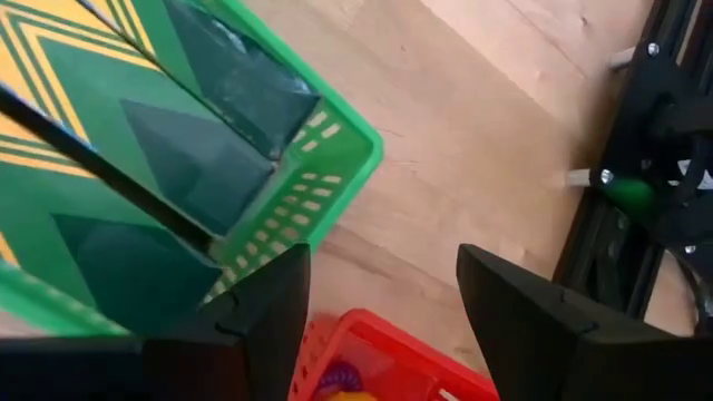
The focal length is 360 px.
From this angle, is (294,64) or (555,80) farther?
(555,80)

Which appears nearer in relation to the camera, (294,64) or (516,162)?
(294,64)

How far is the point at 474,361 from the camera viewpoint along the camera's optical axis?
228 millimetres

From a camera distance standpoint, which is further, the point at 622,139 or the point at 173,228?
the point at 622,139

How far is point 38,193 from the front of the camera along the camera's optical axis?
0.287 feet

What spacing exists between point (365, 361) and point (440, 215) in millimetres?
94

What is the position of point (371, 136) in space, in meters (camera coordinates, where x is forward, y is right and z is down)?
(0.140, 0.006, -0.024)

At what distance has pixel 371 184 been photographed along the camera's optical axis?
0.20m

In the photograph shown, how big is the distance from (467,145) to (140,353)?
222 millimetres

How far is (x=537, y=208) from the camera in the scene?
25.2 centimetres

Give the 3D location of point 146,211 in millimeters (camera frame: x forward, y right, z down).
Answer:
(97, -56, 4)

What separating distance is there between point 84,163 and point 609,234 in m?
0.30

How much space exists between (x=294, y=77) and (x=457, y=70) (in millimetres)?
151

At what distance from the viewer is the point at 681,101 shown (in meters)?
0.23

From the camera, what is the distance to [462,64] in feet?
0.75

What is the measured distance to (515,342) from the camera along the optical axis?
0.08 meters

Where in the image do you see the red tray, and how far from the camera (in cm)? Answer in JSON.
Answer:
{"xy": [379, 357], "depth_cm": 20.0}

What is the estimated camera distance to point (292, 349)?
0.276ft
